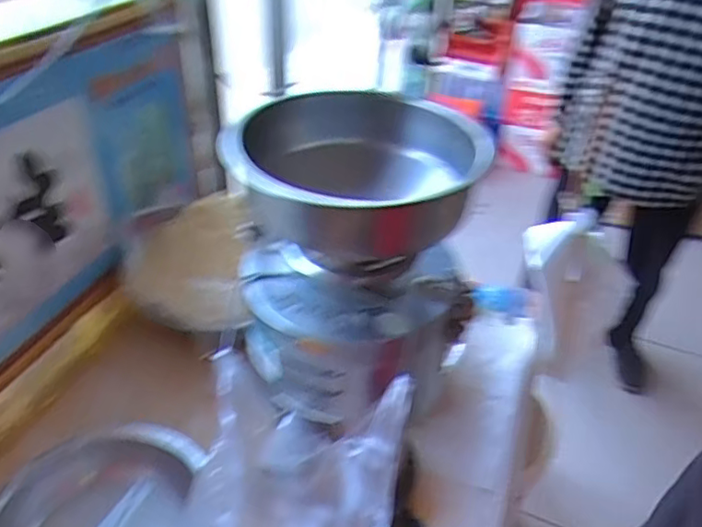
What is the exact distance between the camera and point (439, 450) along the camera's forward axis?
101.5 cm

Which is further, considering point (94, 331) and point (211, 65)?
point (211, 65)

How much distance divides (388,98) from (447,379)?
619mm

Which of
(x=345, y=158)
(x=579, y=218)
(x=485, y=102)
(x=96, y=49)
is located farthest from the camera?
(x=485, y=102)

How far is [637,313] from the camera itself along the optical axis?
6.320ft

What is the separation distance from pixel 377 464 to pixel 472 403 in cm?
56.8

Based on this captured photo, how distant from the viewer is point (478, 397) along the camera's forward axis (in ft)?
3.760

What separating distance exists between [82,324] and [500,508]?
85.1cm

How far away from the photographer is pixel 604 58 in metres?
1.361

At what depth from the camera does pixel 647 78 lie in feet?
4.258

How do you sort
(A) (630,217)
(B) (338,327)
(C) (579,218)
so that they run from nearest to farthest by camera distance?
1. (B) (338,327)
2. (C) (579,218)
3. (A) (630,217)

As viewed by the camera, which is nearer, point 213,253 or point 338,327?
point 338,327

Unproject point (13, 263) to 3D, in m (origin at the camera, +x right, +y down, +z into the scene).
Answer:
(-0.570, -0.001, 1.000)

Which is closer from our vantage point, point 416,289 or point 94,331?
point 416,289

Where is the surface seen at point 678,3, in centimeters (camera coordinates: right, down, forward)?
(66.6, -53.0, 120.5)

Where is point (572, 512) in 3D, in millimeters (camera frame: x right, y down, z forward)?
(574, 645, 1533)

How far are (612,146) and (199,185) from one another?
97.9 centimetres

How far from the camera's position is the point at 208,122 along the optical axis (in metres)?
1.378

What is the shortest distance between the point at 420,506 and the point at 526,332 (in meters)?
0.512

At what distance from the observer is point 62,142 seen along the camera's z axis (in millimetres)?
1058

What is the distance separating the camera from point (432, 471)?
0.976m

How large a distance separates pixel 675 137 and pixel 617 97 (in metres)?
0.166

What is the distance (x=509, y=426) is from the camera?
44.03 inches
